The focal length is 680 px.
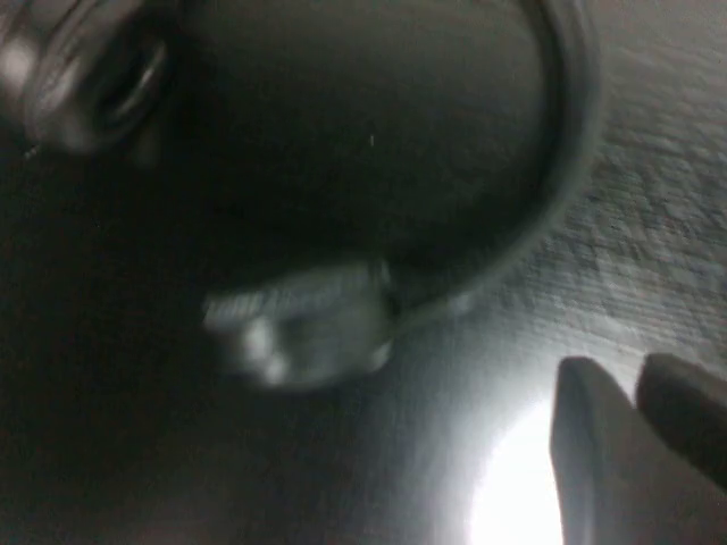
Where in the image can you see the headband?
(557,170)

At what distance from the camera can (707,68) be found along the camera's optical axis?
270 mm

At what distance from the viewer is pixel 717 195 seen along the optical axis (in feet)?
0.879

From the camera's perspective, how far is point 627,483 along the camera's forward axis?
0.249 ft

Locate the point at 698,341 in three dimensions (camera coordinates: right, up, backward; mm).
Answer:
(133, -24, -268)

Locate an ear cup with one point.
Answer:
(301, 323)

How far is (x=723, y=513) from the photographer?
0.070 m

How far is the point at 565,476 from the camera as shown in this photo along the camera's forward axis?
0.111 metres

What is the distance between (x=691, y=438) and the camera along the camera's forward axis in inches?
3.52

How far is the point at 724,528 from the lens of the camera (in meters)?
0.067

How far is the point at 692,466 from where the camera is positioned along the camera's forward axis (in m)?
0.081

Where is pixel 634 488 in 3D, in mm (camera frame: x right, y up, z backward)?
(30, -23, -75)
